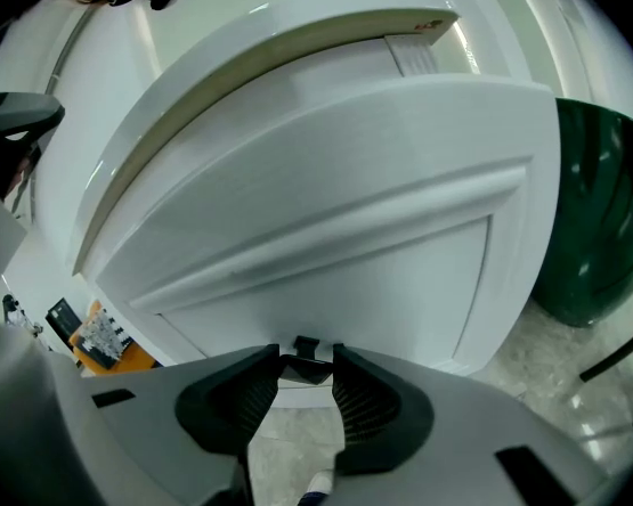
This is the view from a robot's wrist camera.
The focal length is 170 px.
distant one of the spot at pixel column 230, row 124, the spot at pixel column 281, row 419	the spot at pixel column 281, row 419
the spot at pixel column 202, row 143 camera distance	15.7 centimetres
the spot at pixel column 202, row 143–the spot at pixel column 230, row 124 distance	4.2 centimetres
the spot at pixel column 253, row 112 distance from lens	14.4 centimetres
